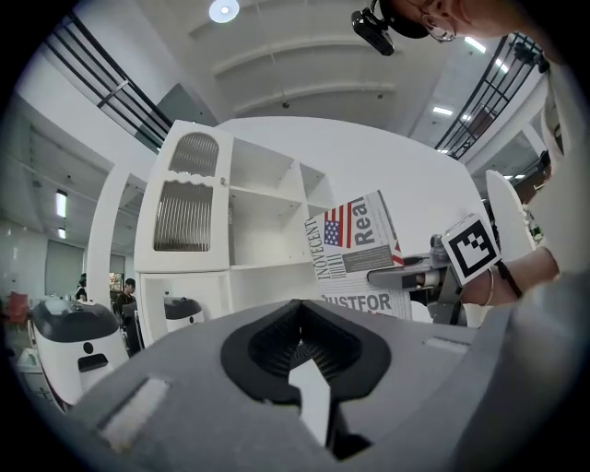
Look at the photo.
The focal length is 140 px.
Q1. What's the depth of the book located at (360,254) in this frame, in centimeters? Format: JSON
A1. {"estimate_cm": 23.1}

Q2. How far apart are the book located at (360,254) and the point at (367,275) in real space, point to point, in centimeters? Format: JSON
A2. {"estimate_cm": 3.7}

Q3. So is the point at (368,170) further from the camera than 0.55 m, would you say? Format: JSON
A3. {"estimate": true}

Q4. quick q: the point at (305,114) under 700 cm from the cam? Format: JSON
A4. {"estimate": true}

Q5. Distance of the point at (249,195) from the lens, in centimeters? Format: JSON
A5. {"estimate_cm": 59.7}

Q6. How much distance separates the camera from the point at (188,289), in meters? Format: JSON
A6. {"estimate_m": 1.098}

